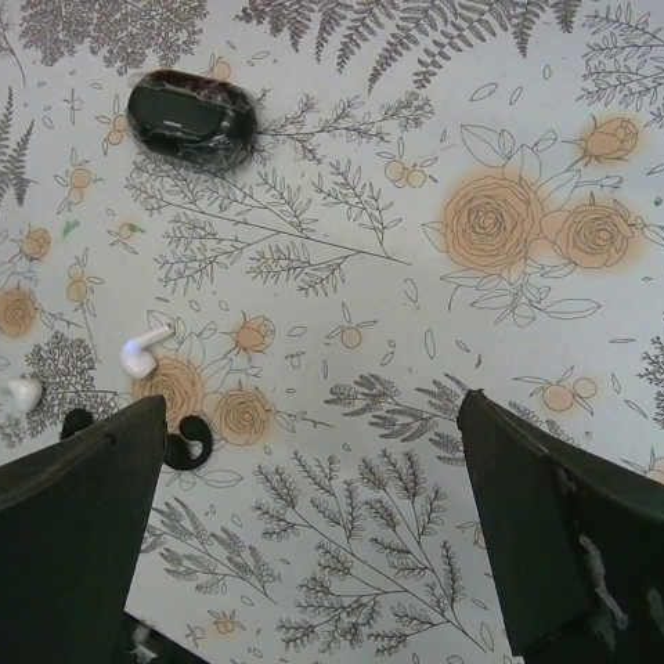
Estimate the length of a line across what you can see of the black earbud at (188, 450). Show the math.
Actual span ~ 2.5 cm
Edge pixels: (188, 417), (188, 469)
Span in the image = 469 - 417 = 52 px
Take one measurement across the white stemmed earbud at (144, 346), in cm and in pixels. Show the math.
Actual span ~ 2.4 cm
Edge pixels: (130, 374), (153, 330)
Span in the image = sqrt((153 - 130)**2 + (374 - 330)**2) = 50 px
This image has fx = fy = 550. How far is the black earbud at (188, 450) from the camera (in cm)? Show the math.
Distance = focal length * actual span / span in the image = 550 * 2.5 / 52 = 26.4 cm
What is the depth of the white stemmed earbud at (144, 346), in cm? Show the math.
Distance = focal length * actual span / span in the image = 550 * 2.4 / 50 = 26.4 cm
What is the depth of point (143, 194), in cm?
28.0
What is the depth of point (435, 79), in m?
0.240
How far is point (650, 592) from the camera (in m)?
0.065
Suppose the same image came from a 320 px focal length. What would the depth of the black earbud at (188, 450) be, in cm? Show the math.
Distance = focal length * actual span / span in the image = 320 * 2.5 / 52 = 15.4 cm
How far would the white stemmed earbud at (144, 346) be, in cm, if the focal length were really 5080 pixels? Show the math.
Distance = focal length * actual span / span in the image = 5080 * 2.4 / 50 = 243.8 cm
